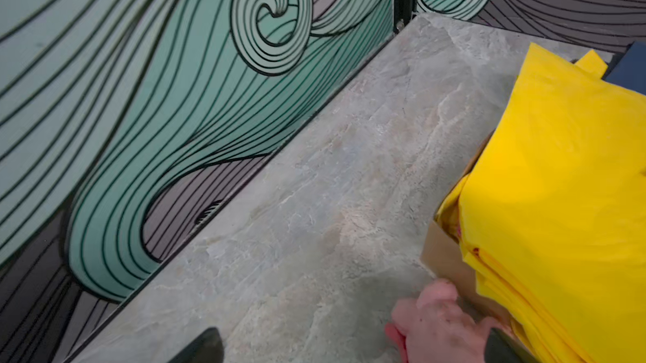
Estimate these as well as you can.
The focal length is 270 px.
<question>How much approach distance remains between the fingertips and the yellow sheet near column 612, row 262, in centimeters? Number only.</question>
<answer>5.7</answer>
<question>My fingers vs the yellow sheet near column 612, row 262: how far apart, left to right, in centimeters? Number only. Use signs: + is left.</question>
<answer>-14.9</answer>
